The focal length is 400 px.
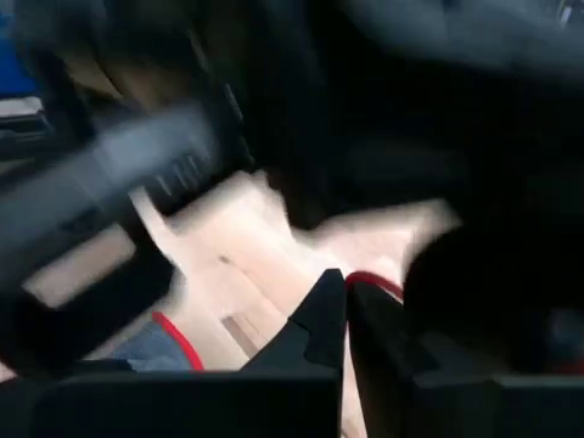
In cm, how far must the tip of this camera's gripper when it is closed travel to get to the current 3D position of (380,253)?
29.3

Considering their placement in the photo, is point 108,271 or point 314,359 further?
point 108,271

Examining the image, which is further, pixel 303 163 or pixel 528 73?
pixel 303 163

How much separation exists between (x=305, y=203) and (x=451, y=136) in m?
0.033

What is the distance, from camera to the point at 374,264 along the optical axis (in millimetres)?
378

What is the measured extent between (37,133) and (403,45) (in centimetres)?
51.3

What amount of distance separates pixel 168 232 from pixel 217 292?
0.303ft

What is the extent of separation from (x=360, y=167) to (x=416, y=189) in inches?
0.49

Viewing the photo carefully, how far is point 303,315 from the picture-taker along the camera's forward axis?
77 mm

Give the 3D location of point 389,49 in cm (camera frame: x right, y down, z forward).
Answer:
(1.6, -2.8, 6.5)

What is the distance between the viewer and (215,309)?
0.311m

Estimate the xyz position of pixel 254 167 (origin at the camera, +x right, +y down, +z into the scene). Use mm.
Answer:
(-8, -11, 88)

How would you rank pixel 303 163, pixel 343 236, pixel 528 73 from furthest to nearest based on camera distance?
1. pixel 343 236
2. pixel 303 163
3. pixel 528 73

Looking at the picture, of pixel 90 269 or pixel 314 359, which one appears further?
pixel 90 269

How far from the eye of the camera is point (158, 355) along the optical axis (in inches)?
9.81

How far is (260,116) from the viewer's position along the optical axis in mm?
76

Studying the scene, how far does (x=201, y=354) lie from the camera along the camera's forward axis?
277 millimetres

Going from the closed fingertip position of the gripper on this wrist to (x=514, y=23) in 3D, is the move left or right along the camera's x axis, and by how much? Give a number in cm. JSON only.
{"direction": "right", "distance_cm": 2.1}

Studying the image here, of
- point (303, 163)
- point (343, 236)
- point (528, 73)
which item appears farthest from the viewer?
point (343, 236)

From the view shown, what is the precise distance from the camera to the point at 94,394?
0.035 m

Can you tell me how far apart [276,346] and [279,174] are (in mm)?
36

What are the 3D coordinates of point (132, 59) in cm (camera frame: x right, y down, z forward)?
(-4.2, -4.2, 10.6)

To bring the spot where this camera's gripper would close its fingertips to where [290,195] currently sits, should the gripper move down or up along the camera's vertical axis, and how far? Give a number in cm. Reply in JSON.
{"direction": "up", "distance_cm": 2.4}

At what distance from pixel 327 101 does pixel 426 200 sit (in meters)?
0.029

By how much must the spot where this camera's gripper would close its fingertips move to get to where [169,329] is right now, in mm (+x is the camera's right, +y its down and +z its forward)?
(-95, 53, 152)

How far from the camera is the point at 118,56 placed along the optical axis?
0.362 feet

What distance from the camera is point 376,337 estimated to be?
7.4 cm
